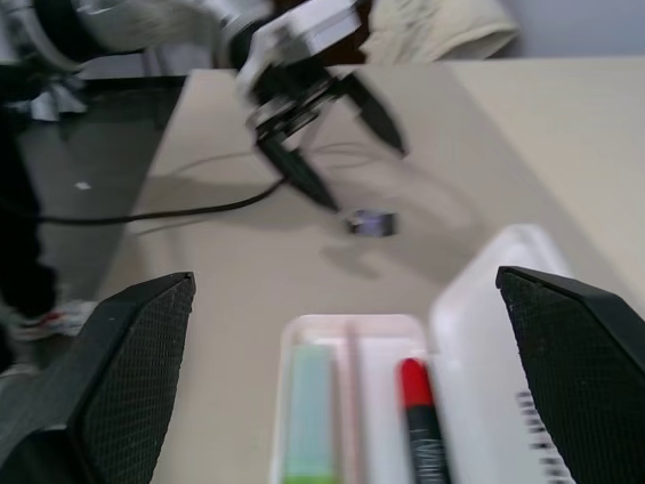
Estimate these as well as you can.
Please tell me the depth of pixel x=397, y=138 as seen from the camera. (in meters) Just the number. 0.331
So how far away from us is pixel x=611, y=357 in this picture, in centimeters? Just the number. 6.6
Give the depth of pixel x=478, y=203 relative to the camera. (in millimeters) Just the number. 402
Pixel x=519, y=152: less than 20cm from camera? No
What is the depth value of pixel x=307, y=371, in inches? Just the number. 10.5
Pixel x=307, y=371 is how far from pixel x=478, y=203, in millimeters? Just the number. 228
